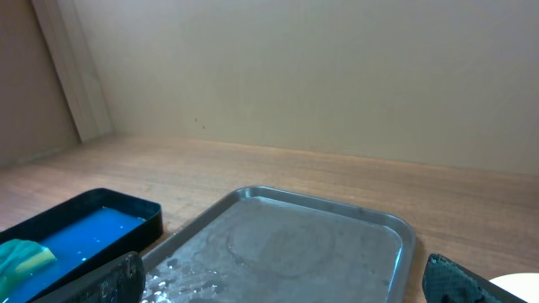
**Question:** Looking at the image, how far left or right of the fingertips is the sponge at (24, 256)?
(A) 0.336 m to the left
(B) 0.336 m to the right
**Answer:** (A)

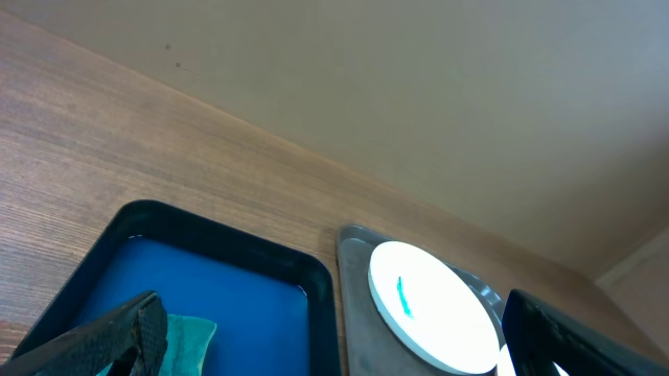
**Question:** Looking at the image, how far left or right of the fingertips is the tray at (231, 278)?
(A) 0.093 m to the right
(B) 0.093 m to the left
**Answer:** (B)

